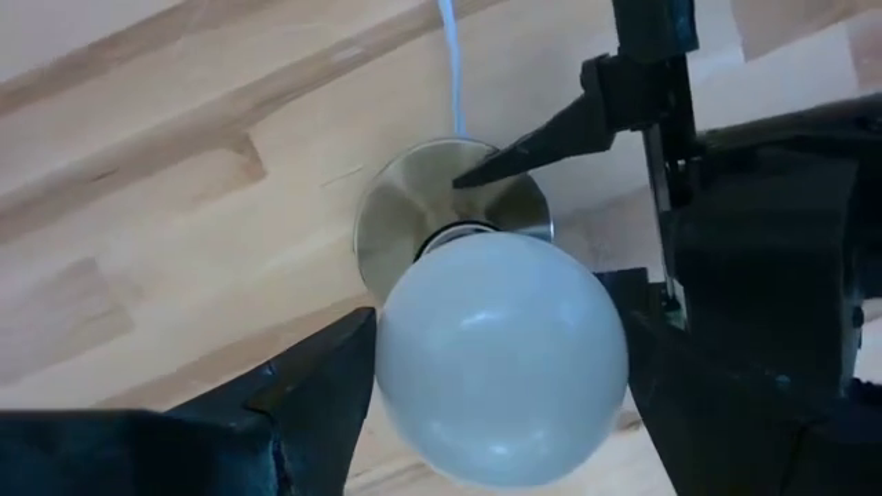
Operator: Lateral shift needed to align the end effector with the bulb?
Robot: 2 mm right
